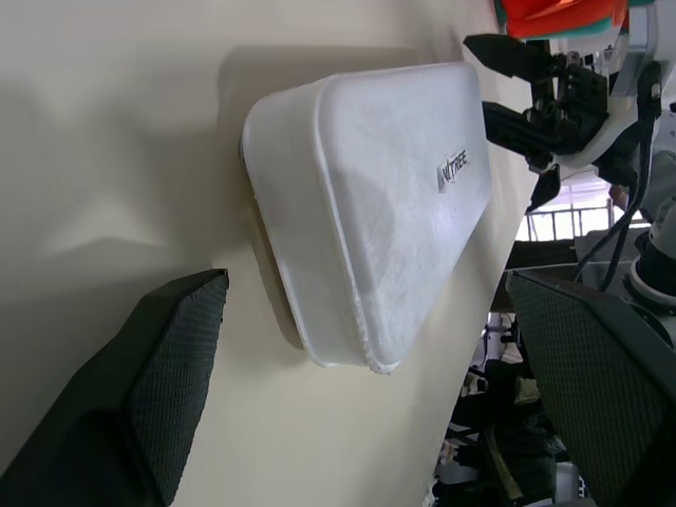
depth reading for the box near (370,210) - 102 millimetres
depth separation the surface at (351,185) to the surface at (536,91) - 184 millimetres
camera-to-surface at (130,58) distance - 85 millimetres
